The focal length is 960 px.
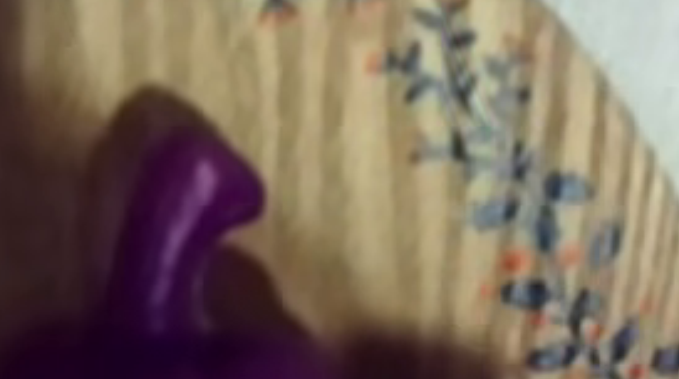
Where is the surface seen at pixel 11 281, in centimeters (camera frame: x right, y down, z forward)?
(-4.8, 1.3, 13.4)

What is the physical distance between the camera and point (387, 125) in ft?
0.463

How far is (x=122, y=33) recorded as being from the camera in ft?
0.431

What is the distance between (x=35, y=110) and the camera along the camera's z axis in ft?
0.429

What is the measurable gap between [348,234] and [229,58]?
3.1cm

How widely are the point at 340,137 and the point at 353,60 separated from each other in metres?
0.011

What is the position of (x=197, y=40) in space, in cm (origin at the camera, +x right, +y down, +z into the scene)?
(-2.0, -2.1, 13.4)

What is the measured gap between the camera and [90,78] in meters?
0.131

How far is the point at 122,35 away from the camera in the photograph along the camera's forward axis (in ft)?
0.431

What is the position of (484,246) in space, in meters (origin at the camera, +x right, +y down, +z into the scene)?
(0.022, 0.008, 0.147)

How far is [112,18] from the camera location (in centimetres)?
13.1

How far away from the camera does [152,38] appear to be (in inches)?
5.21

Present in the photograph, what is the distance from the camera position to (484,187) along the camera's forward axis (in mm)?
146

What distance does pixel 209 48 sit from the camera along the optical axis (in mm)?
134
